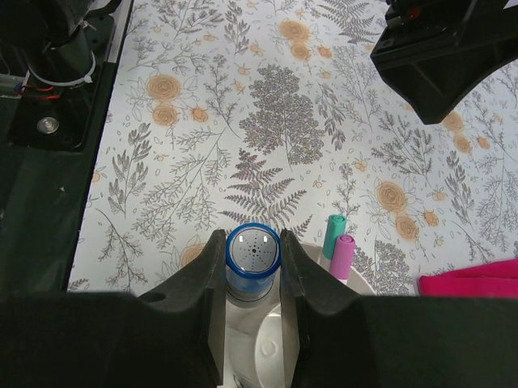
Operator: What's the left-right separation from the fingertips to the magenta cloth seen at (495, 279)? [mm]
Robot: 250 millimetres to the right
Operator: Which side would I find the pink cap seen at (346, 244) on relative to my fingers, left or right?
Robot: Right
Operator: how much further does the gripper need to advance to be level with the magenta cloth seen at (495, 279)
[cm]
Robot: 6.7 centimetres
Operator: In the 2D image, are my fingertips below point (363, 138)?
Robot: Yes
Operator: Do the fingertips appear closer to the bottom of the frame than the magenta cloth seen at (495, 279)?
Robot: No
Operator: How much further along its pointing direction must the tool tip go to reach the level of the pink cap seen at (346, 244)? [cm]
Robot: 2.7 centimetres
